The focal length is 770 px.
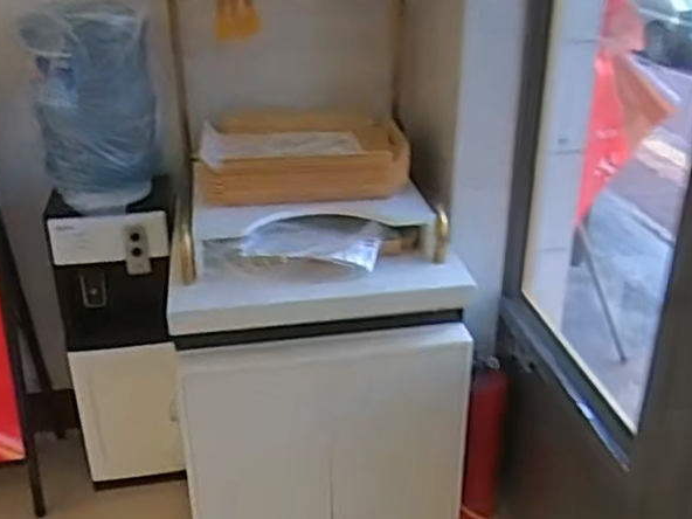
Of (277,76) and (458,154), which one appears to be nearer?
(458,154)

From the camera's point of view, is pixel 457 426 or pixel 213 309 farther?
pixel 457 426

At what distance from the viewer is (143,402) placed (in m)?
1.818

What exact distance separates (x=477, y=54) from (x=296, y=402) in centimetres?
79.7

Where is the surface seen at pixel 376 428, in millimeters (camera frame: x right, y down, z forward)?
(65, 356, 1621)

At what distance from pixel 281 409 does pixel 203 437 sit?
0.540ft

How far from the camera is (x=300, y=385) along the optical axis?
158.9 cm

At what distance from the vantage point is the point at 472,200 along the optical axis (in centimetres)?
164.8

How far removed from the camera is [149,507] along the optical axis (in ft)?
6.052

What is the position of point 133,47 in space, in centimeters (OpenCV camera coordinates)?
(-42.6, -42.6, 155.9)

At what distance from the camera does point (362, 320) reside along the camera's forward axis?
1544mm

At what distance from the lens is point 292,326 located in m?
1.536

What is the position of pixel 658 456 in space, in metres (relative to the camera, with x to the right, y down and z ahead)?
(0.453, 0.285, 1.103)

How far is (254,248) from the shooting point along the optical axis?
1.533 meters

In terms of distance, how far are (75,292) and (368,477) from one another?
30.03 inches

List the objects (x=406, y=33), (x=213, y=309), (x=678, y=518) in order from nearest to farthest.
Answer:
(x=678, y=518) → (x=213, y=309) → (x=406, y=33)

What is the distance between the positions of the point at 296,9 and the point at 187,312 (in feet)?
2.362

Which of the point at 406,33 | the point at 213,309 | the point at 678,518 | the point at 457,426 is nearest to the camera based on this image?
the point at 678,518

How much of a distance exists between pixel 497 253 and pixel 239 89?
0.695 m

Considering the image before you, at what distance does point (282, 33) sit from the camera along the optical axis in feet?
5.666

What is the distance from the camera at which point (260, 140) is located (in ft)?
6.009

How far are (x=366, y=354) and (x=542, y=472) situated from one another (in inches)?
19.28

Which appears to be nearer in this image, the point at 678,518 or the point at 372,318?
the point at 678,518
